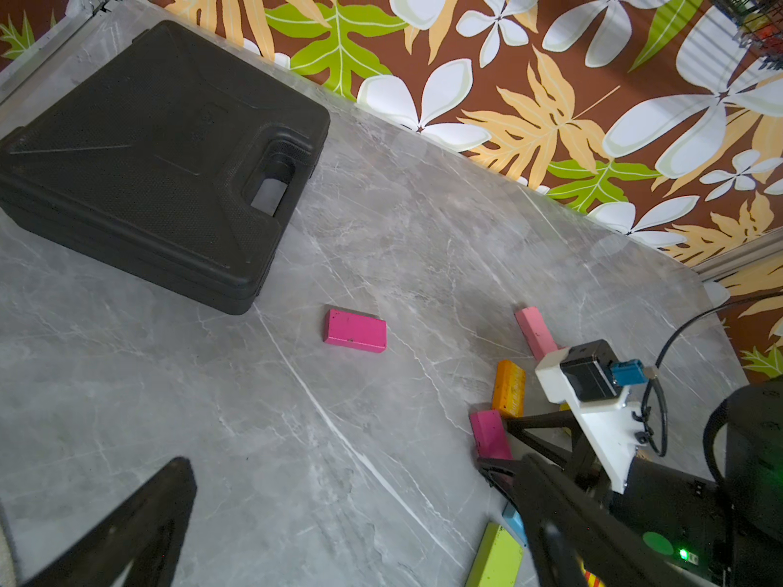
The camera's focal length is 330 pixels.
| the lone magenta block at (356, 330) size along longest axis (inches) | 2.5 |
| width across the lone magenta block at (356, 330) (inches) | 1.3 |
